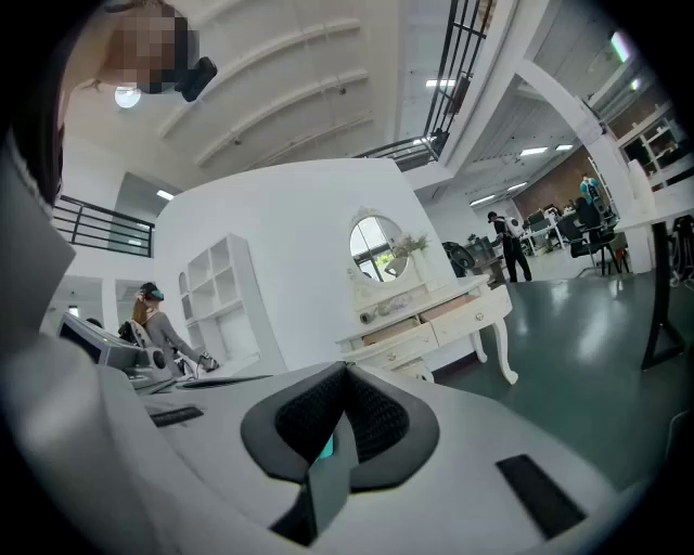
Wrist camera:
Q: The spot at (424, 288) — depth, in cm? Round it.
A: 113 cm
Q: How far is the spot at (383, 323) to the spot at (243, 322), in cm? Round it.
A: 132 cm
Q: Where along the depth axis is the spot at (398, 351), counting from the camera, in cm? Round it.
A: 60 cm
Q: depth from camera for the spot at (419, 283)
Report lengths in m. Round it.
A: 1.12 m
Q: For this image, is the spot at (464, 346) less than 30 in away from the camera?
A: No
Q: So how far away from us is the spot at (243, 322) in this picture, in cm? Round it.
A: 138 cm
